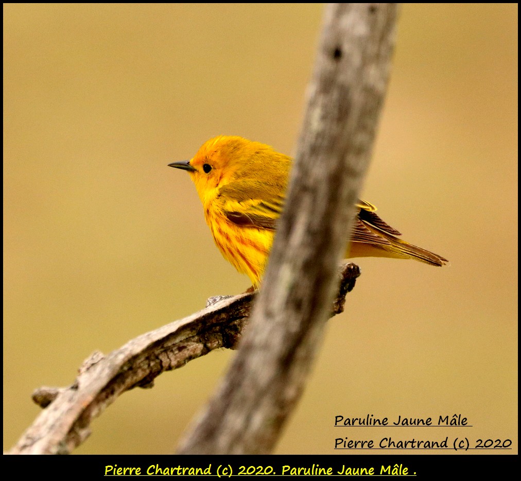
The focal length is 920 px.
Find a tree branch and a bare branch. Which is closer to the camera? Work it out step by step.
Tree branch: at (141, 367), depth ≈ 41.0 cm
Bare branch: at (307, 235), depth ≈ 32.9 cm
Comparison: 32.9 < 41.0
Answer: bare branch
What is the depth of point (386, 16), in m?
0.323
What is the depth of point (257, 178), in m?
0.567
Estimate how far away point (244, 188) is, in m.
0.562
